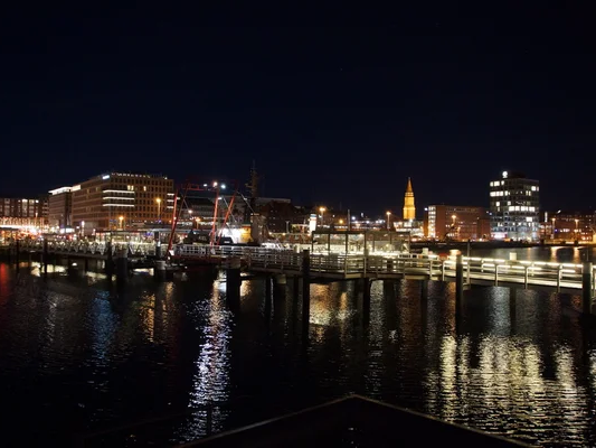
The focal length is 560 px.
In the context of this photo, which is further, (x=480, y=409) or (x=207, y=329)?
(x=207, y=329)

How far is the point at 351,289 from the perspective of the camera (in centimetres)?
5480

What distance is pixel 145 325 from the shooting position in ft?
116

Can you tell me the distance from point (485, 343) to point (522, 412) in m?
11.4

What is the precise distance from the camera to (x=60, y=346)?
28982 mm

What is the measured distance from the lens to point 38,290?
53.2 meters

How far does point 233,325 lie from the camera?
115 ft

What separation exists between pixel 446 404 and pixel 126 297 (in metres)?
35.0

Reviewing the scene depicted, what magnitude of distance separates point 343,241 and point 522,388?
1453 inches

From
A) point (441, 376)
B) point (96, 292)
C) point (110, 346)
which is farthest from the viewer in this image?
point (96, 292)

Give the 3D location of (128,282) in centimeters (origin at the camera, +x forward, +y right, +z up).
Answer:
(5934, -1811, -626)

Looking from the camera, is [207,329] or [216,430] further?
[207,329]

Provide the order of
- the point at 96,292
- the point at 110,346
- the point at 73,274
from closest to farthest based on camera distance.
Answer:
the point at 110,346
the point at 96,292
the point at 73,274

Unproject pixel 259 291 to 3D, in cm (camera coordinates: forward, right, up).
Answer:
(5403, -368, -655)

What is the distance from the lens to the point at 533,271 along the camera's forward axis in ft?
110

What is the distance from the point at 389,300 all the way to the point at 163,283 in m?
24.8

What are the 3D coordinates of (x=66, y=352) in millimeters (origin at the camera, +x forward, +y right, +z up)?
(27786, -11560, -6396)

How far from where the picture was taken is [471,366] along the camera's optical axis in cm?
2526

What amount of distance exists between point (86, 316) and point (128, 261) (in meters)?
20.7

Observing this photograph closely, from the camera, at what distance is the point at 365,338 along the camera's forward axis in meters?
31.1

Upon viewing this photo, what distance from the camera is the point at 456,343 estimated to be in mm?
30250

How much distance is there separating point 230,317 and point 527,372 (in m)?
19.9

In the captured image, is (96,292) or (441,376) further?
(96,292)
